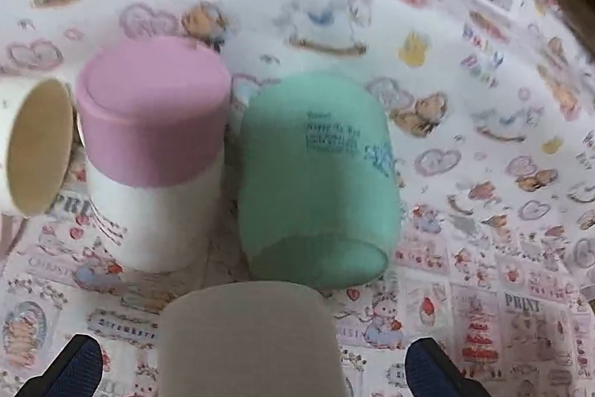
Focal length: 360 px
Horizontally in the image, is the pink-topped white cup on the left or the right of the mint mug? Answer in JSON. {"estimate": "left"}
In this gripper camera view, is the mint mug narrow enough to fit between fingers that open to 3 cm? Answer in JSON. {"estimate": false}
